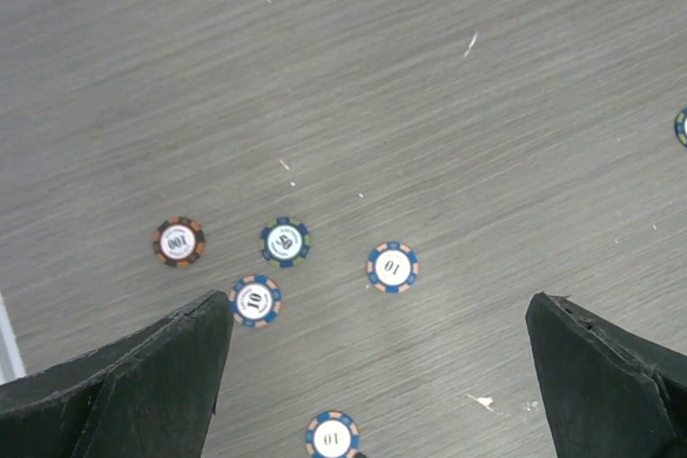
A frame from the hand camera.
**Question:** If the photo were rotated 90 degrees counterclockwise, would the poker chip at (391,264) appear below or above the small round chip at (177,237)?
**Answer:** above

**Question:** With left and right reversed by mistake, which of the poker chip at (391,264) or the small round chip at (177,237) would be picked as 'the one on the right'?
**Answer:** the small round chip

